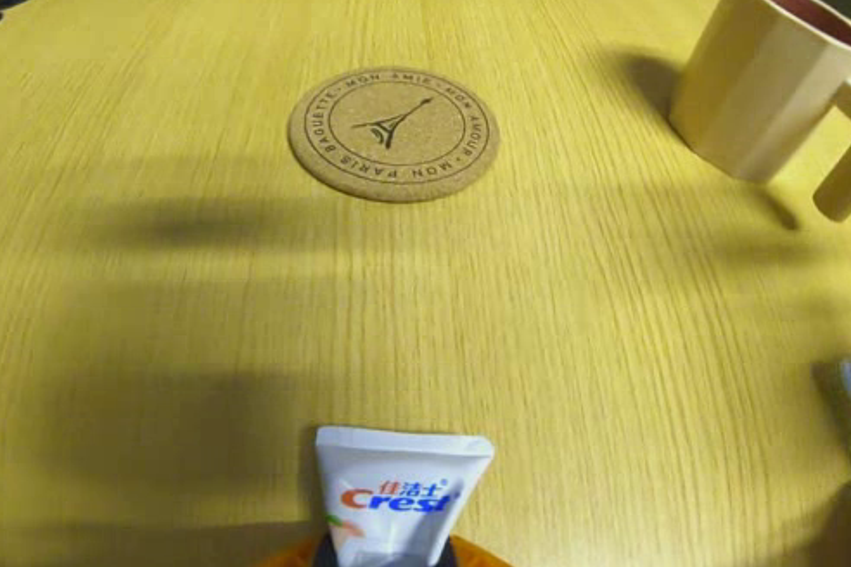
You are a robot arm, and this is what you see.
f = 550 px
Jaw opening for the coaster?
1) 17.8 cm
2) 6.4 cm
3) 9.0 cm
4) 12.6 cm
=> 3
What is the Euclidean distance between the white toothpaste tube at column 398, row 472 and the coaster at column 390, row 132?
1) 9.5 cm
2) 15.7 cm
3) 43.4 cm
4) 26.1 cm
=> 2
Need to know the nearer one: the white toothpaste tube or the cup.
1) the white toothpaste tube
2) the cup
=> 1
